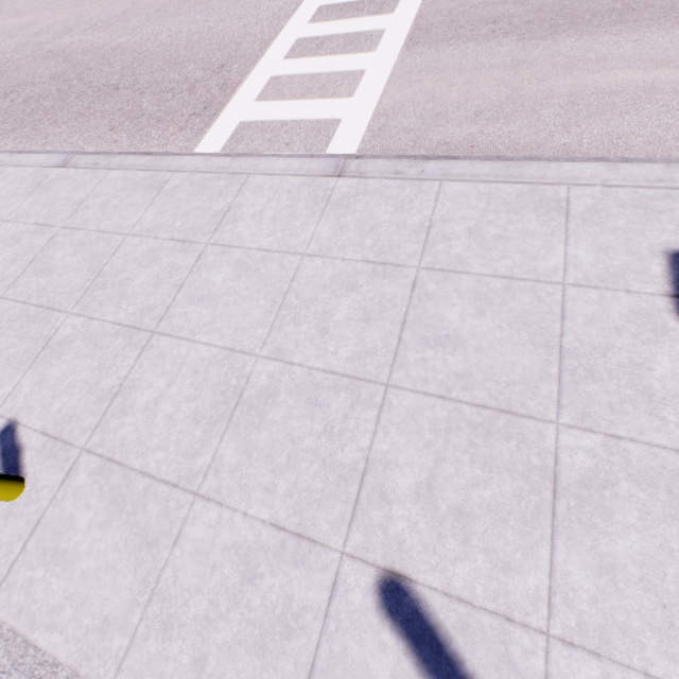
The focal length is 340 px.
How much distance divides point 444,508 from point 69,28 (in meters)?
16.5

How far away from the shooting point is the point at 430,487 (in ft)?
7.90

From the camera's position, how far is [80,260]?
4.46 metres

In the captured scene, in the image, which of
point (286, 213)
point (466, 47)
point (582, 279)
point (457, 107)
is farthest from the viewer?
point (466, 47)

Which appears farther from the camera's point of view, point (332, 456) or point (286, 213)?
point (286, 213)

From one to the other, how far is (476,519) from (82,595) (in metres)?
2.93

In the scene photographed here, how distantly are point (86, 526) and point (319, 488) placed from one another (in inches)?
77.6

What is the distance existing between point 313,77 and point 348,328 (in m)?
5.44

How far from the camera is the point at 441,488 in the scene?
2391 millimetres

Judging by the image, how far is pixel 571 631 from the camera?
1927mm

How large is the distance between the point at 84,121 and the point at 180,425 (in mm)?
7804

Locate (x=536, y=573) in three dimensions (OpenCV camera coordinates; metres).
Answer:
(1.20, 1.43, 2.08)

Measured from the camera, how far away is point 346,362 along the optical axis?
9.84ft

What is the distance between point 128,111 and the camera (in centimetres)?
691

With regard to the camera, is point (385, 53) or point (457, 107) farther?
point (385, 53)

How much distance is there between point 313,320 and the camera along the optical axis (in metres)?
3.28

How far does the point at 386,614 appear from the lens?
2.12 metres

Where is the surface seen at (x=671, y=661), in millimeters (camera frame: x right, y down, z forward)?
(1758, 1707, 1800)

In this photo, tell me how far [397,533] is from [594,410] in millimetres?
1654

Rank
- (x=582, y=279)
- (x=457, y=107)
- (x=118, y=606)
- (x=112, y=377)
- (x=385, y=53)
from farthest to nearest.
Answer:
(x=385, y=53) > (x=457, y=107) > (x=112, y=377) > (x=582, y=279) > (x=118, y=606)

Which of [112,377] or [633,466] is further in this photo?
[112,377]

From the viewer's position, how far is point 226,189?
4559mm

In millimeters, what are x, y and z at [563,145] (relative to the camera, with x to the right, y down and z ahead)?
(2693, -2324, 4074)
